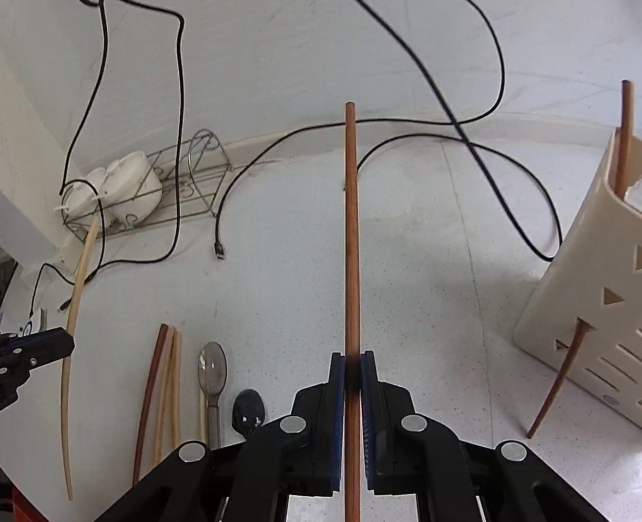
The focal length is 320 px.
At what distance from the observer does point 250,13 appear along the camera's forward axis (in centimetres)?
27.6

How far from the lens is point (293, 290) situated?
31.0 cm

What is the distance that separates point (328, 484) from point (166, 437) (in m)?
0.269

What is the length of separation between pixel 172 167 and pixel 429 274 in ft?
1.346

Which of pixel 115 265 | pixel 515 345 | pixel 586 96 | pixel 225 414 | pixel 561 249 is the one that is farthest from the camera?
pixel 115 265

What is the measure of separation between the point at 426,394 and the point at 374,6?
1.233 ft

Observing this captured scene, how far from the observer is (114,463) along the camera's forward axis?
245mm

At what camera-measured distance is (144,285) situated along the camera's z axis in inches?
14.72

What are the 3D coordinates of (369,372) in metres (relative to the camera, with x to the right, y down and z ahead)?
(0.016, 0.037, 0.104)

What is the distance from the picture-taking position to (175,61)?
32.3 cm

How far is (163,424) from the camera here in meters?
0.261

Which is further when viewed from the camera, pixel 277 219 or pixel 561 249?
pixel 277 219

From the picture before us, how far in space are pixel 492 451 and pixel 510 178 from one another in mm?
346

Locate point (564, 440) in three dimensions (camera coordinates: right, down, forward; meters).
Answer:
(0.185, 0.135, 0.166)

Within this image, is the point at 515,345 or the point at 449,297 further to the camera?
the point at 449,297

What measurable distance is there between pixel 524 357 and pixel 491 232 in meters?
0.129

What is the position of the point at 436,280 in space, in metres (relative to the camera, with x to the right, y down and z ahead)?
(0.103, 0.016, 0.276)

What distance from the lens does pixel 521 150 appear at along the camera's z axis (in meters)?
0.345

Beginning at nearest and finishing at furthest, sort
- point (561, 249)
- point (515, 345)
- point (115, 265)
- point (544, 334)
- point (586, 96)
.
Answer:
1. point (561, 249)
2. point (544, 334)
3. point (515, 345)
4. point (586, 96)
5. point (115, 265)

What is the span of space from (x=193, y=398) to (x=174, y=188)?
332 mm

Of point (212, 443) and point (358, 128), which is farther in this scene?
point (358, 128)

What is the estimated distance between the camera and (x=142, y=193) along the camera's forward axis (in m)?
0.404

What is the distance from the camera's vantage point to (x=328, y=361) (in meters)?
0.259
